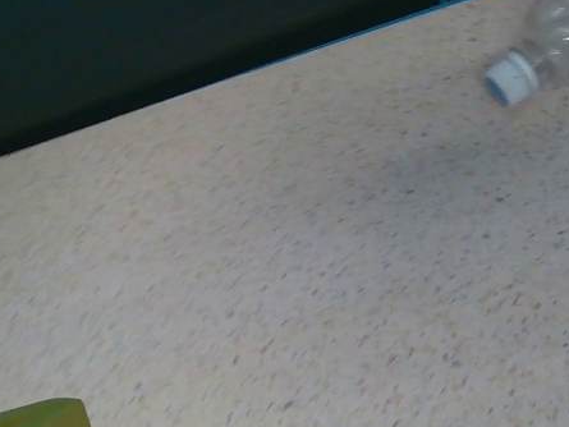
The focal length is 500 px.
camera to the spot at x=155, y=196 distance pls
about 41.5 centimeters
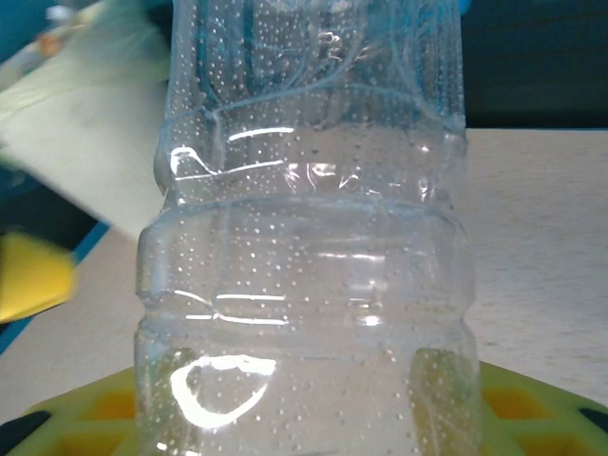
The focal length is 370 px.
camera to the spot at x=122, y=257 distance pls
about 66.2 centimeters
